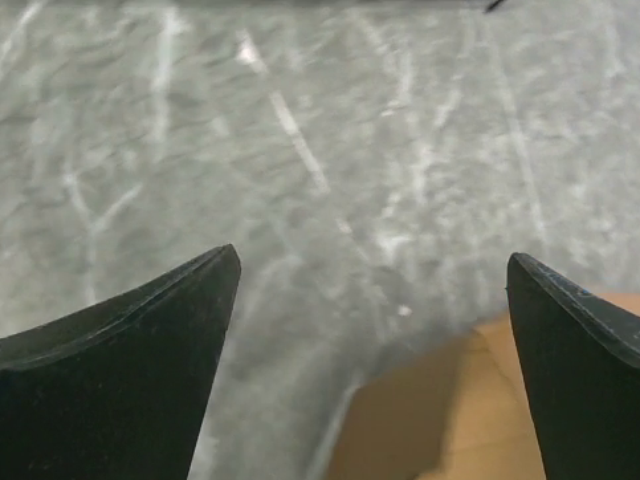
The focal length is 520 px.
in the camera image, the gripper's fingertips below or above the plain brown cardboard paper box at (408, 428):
Above.
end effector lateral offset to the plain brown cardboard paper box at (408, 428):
0.013 meters to the right.
